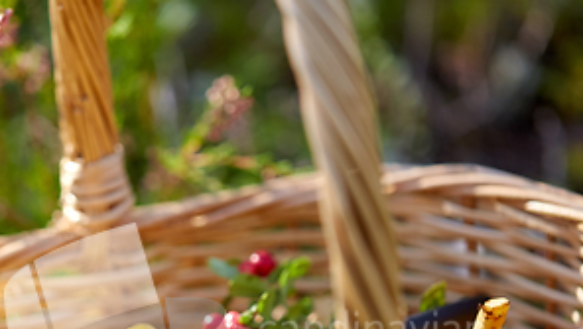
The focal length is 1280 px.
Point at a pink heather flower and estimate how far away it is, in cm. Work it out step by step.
Pixel: (225, 107)
Opposite edges: (219, 138), (229, 75)
Size in pixels = √((229 - 219)² + (138 - 75)²) = 64 px
True size ≈ 3.8 cm
Distance from the camera = focal length · true size / size in pixels = 1280 · 3.8 / 64 = 76.0 cm
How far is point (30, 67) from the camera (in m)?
0.793
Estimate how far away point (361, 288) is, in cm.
46.0
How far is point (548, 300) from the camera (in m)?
0.648
